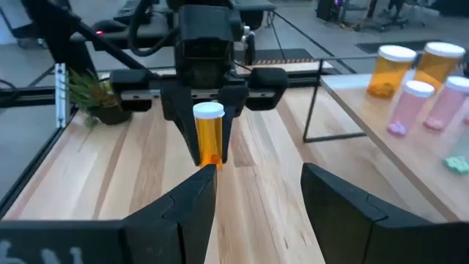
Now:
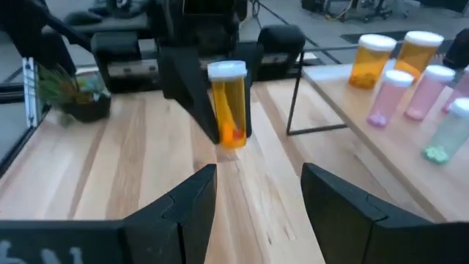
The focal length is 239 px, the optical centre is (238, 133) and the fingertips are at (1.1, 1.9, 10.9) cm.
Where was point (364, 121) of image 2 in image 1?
[383, 130]
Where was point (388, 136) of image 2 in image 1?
[408, 145]
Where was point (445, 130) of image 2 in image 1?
[466, 140]
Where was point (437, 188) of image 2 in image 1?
[459, 198]
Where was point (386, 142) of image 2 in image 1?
[406, 151]
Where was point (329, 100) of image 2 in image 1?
[347, 109]
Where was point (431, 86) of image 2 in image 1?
[453, 96]
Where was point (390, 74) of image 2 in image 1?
[410, 84]
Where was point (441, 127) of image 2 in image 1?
[462, 137]
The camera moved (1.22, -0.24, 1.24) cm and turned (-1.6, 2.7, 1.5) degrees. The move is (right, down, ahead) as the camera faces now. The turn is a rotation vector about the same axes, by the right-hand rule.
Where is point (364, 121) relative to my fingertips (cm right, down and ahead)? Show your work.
Match in image 1: (383, 130)
Lens distortion: small
Without the rotation = (383, 130) rotated by (1.6, -2.7, -1.5) degrees = (368, 120)
Shift in x = 368 - 364 = 4 px, too small to triangulate
Estimated depth ≈ 29.0 cm
Right of the camera ≈ 15.5 cm
Down from the camera ≈ -1.5 cm
Offset = (right, down, depth) - fingertips = (15.5, -1.5, 29.0) - (1.1, 1.9, 10.9) = (14.4, -3.4, 18.1) cm
Between the fingers? no
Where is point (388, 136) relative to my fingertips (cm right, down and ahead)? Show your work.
Match in image 1: (408, 145)
Lens distortion: small
Without the rotation = (408, 145) rotated by (1.6, -2.7, -1.5) degrees = (392, 134)
Shift in x = 392 - 388 = 4 px, too small to triangulate
Estimated depth ≈ 26.6 cm
Right of the camera ≈ 17.0 cm
Down from the camera ≈ 0.4 cm
Offset = (right, down, depth) - fingertips = (17.0, 0.4, 26.6) - (1.1, 1.9, 10.9) = (15.9, -1.5, 15.7) cm
Between the fingers? no
